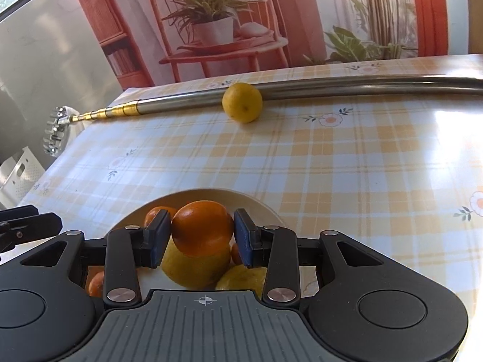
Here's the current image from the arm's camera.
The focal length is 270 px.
[request] Would a camera move just long enough to touch the yellow fruit at (242, 98) be too short to touch the lemon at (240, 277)?
[reply] No.
[request] Sliding a ruler held flat across the picture from its bottom edge upward, which of the lemon or the yellow fruit at (242, 98) does the ruler reach first?
[reply] The lemon.
[request] Does the yellow fruit at (242, 98) miss out on being the less distant of it and the lemon from the lens?
[reply] Yes.
[request] In top-left-origin pixel coordinates, is the y of the larger orange at (201, 230) minus the y of the yellow fruit at (242, 98) positive or negative?
[reply] Positive.
